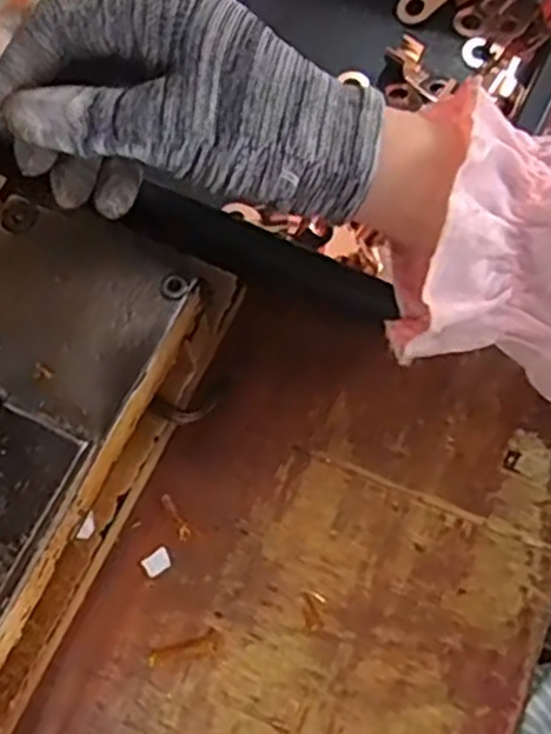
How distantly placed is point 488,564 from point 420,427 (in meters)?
0.065

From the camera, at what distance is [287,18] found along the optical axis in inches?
18.20

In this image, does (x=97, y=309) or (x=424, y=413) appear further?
(x=424, y=413)

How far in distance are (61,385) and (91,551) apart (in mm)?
87

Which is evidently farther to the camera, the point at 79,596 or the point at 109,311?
the point at 79,596

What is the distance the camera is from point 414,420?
1.252 feet

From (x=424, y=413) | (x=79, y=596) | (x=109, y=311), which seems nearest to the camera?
(x=109, y=311)

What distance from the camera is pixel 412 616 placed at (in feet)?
1.151

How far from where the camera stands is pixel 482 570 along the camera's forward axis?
356 millimetres

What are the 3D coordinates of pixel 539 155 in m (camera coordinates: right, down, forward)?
(0.090, -0.074, 0.289)

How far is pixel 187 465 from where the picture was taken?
0.370 metres

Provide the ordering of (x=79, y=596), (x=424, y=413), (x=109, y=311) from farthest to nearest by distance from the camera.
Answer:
(x=424, y=413)
(x=79, y=596)
(x=109, y=311)

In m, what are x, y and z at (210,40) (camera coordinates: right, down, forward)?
(-0.021, -0.104, 0.258)

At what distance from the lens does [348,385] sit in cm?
38.4

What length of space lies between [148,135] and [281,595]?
0.658ft

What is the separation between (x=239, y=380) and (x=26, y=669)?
15.4 cm

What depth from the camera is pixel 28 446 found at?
278mm

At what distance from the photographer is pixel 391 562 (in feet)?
1.176

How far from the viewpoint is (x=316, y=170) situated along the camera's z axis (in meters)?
0.269

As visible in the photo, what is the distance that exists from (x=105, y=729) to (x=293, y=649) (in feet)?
0.275

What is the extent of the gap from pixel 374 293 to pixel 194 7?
13.0 centimetres

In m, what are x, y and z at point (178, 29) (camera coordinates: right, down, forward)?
(-0.031, -0.108, 0.258)
